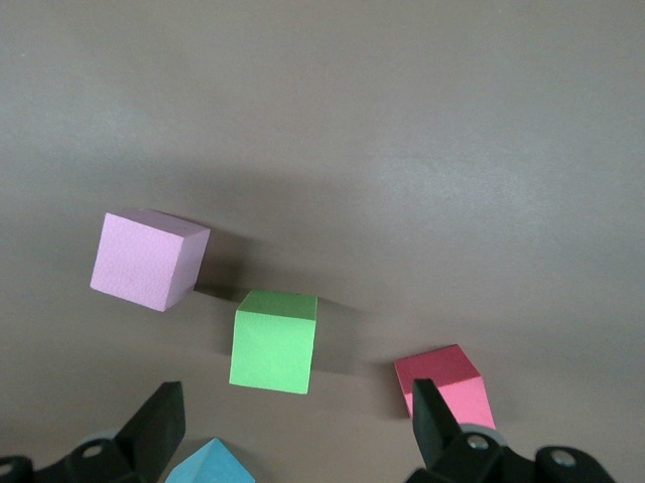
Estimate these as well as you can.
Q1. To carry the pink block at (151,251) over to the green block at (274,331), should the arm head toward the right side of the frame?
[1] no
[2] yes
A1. [2]

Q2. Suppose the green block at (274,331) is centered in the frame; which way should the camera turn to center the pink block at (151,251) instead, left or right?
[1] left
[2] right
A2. [1]

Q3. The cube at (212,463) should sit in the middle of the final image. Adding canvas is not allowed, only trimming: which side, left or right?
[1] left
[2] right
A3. [2]

